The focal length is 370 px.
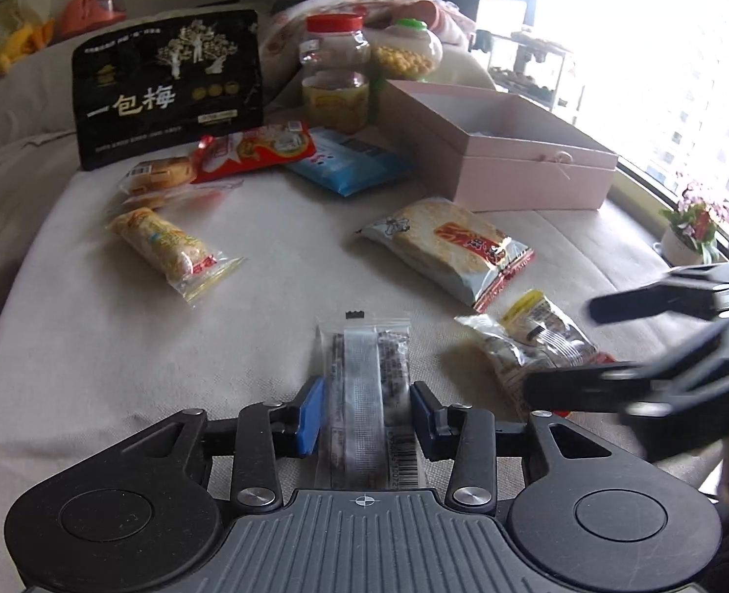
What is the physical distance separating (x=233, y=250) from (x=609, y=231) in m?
0.343

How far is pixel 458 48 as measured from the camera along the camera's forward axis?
45.6 centimetres

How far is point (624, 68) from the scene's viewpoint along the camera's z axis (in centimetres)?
157.9

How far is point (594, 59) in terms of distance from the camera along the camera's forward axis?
1738 millimetres

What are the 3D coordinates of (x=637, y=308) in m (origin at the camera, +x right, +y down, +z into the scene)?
(0.156, 0.006, 0.166)

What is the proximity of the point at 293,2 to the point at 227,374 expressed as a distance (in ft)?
3.500

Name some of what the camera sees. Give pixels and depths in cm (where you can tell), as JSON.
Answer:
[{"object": "flower pot", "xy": [694, 233]}, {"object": "rice cracker pack", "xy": [448, 248], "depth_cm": 22.7}, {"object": "clear-wrapped dark snack bar", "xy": [367, 395]}, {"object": "yellow cracker roll", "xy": [172, 248], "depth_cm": 19.6}, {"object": "open pink box", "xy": [499, 143], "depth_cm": 25.1}]

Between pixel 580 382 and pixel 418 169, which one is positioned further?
pixel 418 169

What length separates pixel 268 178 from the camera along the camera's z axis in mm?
311

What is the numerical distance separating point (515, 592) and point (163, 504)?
0.202 feet

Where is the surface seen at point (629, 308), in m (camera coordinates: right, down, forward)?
(0.152, 0.006, 0.170)

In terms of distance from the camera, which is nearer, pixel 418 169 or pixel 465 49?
pixel 418 169

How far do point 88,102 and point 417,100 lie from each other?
369mm

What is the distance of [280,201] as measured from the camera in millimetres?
283

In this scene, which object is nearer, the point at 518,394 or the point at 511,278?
the point at 518,394

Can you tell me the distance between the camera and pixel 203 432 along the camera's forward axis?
0.083 m

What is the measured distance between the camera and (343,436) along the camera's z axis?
129 mm

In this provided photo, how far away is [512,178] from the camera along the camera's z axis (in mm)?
275
